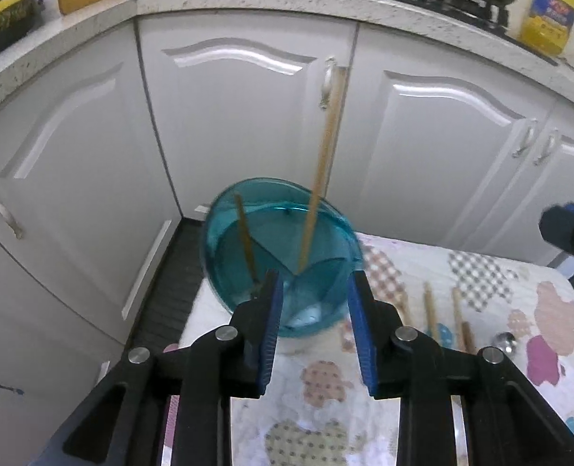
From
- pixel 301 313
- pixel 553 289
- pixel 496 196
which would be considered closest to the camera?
pixel 301 313

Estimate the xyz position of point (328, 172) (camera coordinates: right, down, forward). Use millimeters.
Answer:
(96, -144, 672)

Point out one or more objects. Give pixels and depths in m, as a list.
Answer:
- counter (308, 2): 0.352 m

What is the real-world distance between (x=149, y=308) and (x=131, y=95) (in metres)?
0.60

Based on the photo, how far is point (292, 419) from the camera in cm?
24.4

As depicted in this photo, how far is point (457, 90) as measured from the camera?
0.43 metres

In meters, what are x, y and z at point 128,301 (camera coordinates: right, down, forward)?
(-0.434, 0.193, 0.698)

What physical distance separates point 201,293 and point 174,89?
47.6cm

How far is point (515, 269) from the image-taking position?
34.4 cm

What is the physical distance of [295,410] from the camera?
249 millimetres

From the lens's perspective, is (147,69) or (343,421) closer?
(343,421)

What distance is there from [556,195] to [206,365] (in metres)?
0.89

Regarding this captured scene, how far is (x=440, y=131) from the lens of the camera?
51.0 cm

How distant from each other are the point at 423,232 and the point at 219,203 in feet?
2.32

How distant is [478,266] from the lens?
0.35 metres

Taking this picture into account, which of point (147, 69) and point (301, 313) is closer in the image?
point (301, 313)

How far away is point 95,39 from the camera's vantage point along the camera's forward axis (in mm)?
349

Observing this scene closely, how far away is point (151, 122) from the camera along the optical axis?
64.0cm
